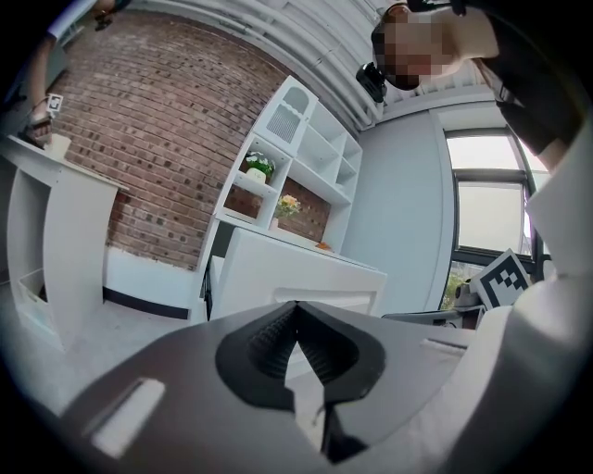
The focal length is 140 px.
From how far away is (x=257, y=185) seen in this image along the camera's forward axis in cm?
76.2

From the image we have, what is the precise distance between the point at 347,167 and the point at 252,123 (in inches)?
36.10

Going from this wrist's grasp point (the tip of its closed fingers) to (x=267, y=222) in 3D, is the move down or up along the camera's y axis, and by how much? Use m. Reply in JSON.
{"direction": "up", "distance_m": 0.116}

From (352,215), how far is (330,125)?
3.215ft

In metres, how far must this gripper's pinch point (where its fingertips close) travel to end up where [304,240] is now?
1.12

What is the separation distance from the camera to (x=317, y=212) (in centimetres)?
142.4

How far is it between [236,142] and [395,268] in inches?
64.77

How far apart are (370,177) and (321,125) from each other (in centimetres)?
82.5

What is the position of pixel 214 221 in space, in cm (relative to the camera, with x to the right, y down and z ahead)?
(-20.8, -3.1, 32.7)

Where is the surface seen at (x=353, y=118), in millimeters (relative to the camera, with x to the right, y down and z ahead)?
(756, -1513, 1454)

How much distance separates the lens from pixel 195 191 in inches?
30.90

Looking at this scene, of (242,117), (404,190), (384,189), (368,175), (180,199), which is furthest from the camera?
(368,175)

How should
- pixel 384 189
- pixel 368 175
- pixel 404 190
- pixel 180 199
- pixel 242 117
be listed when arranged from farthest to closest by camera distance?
pixel 368 175
pixel 384 189
pixel 404 190
pixel 242 117
pixel 180 199

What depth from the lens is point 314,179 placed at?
3.336 ft

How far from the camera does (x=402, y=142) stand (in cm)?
124.2

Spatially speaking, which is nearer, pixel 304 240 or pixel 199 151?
pixel 199 151

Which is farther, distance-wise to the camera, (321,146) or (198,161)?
(321,146)

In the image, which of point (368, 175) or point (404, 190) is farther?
point (368, 175)

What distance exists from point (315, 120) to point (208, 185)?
108.8 centimetres

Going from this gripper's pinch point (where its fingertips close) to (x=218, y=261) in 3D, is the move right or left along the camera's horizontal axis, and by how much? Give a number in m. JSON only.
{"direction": "left", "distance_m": 0.208}

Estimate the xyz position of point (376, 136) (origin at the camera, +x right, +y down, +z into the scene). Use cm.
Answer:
(112.1, -135.5, 155.3)

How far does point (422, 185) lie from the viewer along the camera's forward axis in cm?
101.2

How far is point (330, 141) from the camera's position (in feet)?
4.13

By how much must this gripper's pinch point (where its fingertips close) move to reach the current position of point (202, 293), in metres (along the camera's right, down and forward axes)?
(-0.260, 0.107, 0.210)

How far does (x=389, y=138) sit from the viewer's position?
1.39 metres

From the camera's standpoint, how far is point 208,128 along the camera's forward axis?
0.75 metres

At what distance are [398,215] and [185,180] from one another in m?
1.75
